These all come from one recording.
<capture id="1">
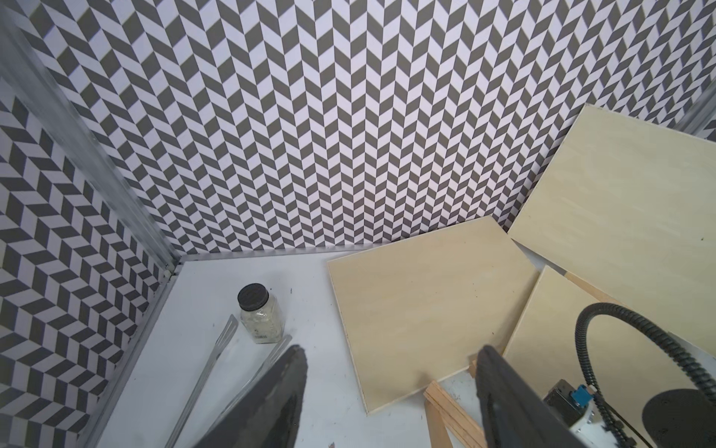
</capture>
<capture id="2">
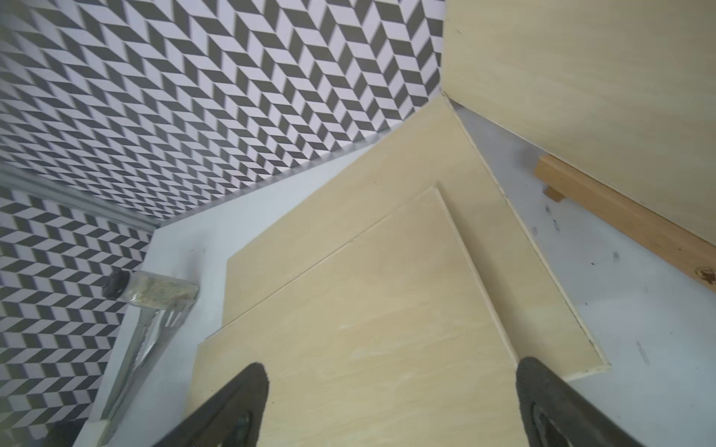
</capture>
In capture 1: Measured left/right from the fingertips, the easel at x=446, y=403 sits 114mm right.
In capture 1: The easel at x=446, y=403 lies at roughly 375mm from the camera.
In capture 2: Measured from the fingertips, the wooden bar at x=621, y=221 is 232mm away.
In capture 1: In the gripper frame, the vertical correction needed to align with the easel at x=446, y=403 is 297mm down.
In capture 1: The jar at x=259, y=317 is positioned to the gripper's left.
